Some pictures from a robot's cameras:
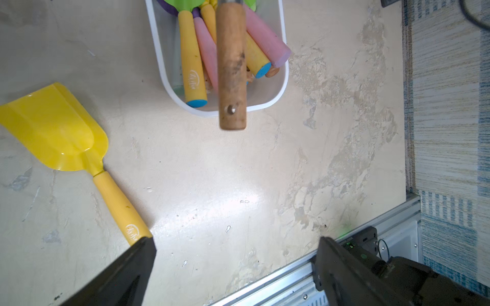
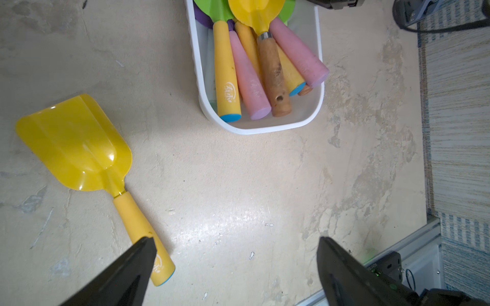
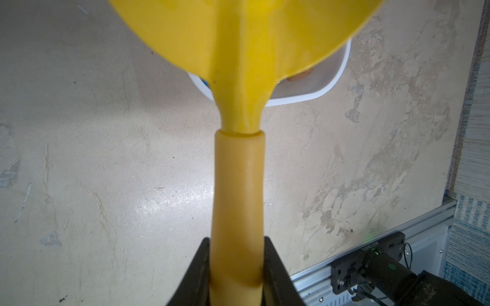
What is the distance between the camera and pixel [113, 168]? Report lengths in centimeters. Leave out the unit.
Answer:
18.0
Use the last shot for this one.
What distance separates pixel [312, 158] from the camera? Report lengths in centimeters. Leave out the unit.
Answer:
26.4
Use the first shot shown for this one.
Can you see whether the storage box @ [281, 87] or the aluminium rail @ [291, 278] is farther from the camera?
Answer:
aluminium rail
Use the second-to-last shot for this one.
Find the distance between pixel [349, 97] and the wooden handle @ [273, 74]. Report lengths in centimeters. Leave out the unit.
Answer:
24.3
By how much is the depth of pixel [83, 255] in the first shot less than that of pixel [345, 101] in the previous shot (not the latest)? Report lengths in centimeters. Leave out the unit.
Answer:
12.1
